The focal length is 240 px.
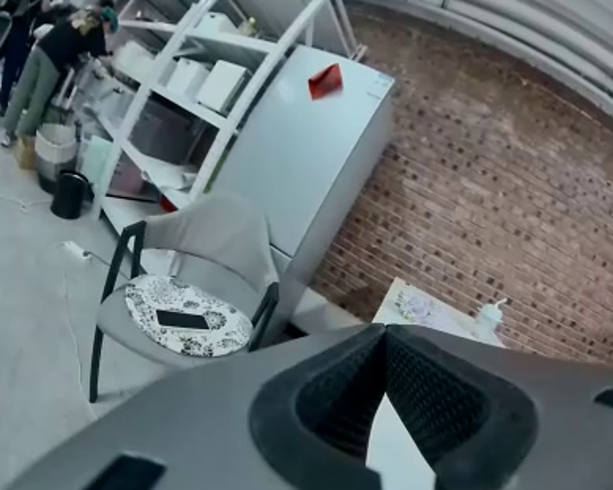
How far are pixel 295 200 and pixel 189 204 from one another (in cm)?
41.8

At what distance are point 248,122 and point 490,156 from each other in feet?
4.809

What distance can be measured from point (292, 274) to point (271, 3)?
5.637 ft

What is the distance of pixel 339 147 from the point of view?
910mm

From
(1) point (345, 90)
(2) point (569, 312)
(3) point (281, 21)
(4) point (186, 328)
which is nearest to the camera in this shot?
(4) point (186, 328)

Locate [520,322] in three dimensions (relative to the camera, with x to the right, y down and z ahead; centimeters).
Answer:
(133.7, 57.8, 113.0)

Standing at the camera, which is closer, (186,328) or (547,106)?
(186,328)

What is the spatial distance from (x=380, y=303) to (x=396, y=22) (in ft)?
7.184

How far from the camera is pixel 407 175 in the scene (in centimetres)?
138.1

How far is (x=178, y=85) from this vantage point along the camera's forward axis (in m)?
1.318

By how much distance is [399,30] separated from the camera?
1313mm

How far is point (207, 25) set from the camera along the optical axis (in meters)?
1.219

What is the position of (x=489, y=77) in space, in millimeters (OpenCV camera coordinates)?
(1225, -1186, 1079)

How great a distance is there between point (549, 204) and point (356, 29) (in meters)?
2.026

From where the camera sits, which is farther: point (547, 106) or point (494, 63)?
point (494, 63)

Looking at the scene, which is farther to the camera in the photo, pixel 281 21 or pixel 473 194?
pixel 281 21

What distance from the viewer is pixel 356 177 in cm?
118.7

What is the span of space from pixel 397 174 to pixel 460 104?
684mm

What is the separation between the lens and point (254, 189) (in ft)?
3.494

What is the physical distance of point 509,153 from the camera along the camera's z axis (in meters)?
1.086

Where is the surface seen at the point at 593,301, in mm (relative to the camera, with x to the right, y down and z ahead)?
(1897, 515, 882)

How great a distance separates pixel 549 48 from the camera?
66.5 centimetres

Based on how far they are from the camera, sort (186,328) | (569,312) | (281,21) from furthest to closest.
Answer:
1. (281,21)
2. (569,312)
3. (186,328)
